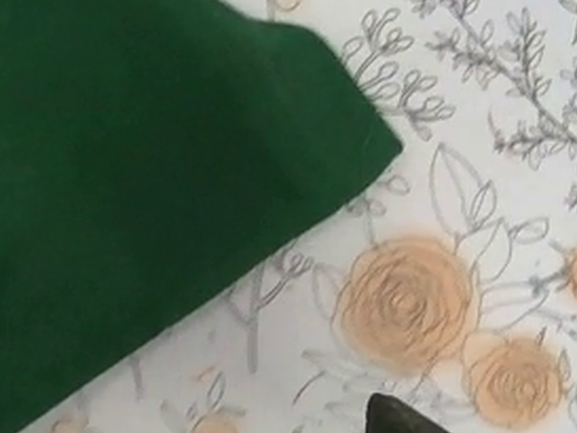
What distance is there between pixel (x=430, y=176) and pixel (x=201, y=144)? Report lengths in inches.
approximately 2.5 in
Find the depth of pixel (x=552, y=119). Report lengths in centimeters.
approximately 23.8 cm
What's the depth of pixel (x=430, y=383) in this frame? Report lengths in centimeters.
approximately 24.2 cm
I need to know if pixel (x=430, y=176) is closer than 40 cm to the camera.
yes
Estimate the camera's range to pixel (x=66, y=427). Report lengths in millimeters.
approximately 226 mm
